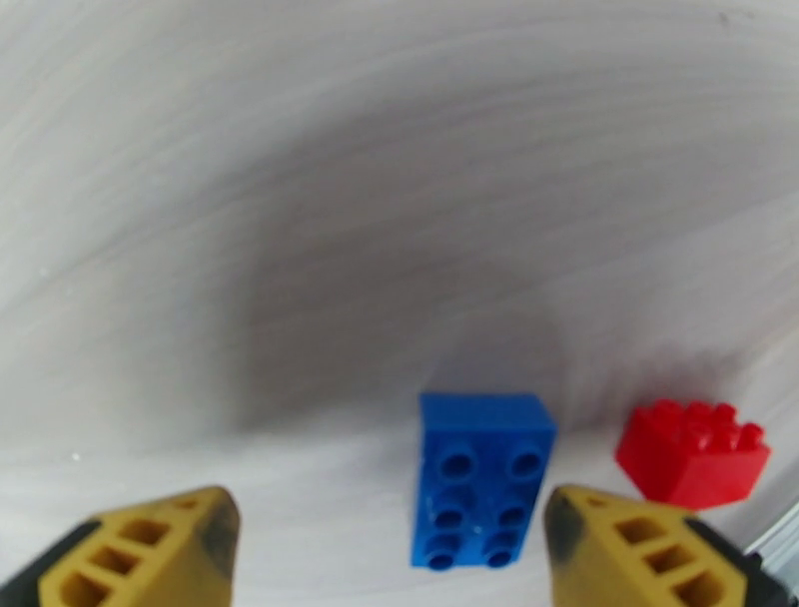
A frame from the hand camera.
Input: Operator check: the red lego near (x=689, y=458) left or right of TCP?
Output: Right.
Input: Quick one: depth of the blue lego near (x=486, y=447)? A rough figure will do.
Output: 87 millimeters.
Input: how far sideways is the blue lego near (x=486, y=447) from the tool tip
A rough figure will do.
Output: Right by 18 millimeters.
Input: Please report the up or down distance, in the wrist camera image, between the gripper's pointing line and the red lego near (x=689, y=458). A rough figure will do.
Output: Up by 14 millimeters.
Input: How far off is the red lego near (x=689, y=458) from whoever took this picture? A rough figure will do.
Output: 79 millimeters.
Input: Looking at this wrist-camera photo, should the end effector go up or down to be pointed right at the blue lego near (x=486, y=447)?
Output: Up.
